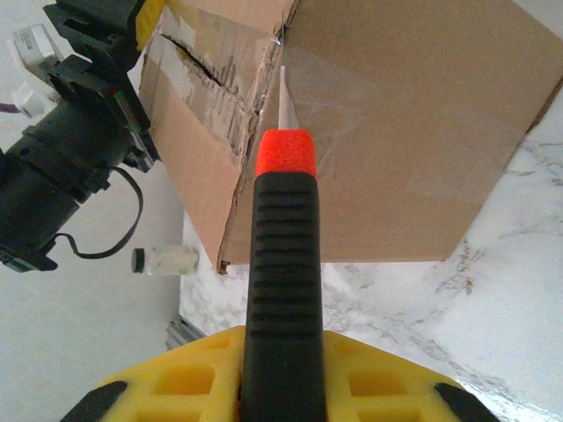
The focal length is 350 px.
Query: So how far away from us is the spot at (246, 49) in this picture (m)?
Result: 0.122 m
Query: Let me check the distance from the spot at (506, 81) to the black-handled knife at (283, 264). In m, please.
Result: 0.152 m
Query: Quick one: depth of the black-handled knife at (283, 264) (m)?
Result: 0.068 m
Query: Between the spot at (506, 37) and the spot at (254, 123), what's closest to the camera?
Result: the spot at (254, 123)
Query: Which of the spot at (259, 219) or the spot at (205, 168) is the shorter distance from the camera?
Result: the spot at (259, 219)
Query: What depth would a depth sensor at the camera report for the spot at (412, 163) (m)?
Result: 0.162 m
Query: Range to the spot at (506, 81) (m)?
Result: 0.156 m
